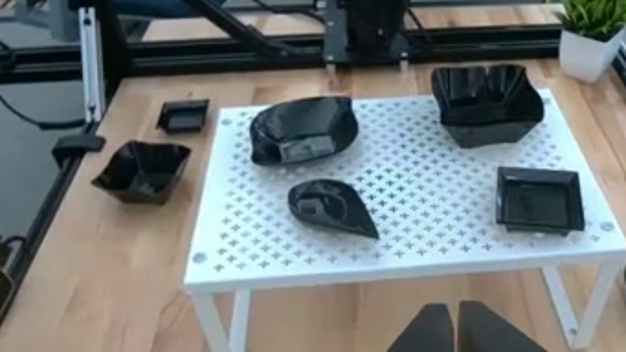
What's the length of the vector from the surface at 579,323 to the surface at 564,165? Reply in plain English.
The surface at 579,323 and the surface at 564,165 are 13.8 cm apart.
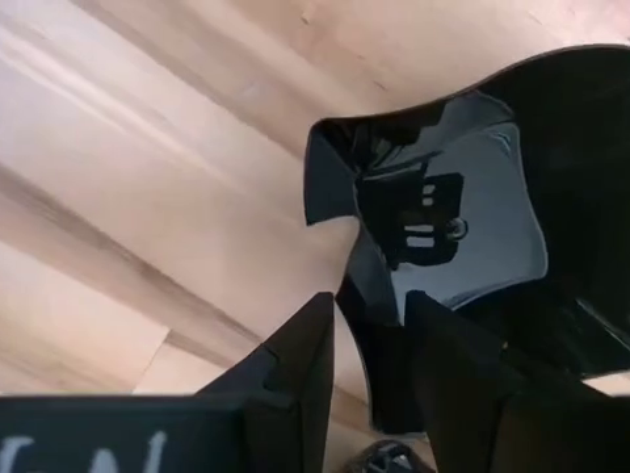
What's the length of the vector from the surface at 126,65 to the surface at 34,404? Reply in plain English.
The surface at 126,65 and the surface at 34,404 are 10.4 cm apart.
